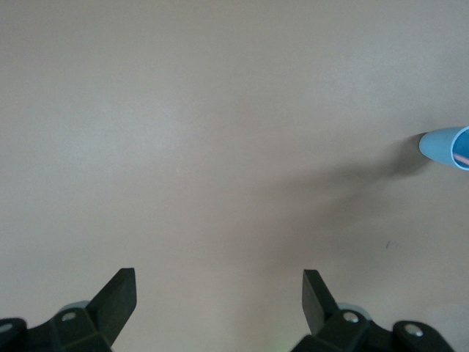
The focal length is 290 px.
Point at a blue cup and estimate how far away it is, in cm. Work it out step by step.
Location: (445, 146)
Opposite edges: (444, 128), (444, 163)
Span in pixels = 163 - 128 = 35 px
Actual span ~ 6.6 cm
Depth = focal length * actual span / span in pixels = 290 * 6.6 / 35 = 54.7 cm
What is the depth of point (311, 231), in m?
0.628
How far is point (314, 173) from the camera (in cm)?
60.8
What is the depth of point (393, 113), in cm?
59.0
